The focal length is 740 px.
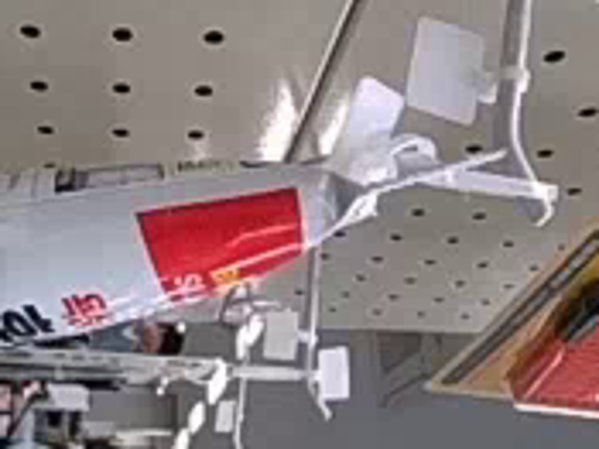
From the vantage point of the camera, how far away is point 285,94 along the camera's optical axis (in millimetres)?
272

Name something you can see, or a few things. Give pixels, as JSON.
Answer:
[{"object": "white hook", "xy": [515, 104]}]

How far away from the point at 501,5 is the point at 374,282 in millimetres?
236

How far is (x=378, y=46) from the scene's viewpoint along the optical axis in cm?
25.2

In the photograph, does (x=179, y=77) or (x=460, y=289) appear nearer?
(x=179, y=77)

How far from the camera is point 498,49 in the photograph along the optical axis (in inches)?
10.14

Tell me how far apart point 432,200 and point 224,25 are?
16.2 cm

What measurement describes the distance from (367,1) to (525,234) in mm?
205

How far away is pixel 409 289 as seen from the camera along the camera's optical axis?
0.467 meters

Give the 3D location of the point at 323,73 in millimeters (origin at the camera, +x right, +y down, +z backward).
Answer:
(7, -51, -263)

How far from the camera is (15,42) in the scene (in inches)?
9.09

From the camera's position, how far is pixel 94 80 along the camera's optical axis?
253 millimetres

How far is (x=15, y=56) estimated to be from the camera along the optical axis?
0.776 ft

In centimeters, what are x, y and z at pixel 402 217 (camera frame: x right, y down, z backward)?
(4.7, -0.3, -37.7)

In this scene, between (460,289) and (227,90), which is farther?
(460,289)

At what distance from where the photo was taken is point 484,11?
9.54 inches

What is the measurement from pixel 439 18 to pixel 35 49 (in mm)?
127

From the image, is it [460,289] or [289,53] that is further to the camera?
[460,289]
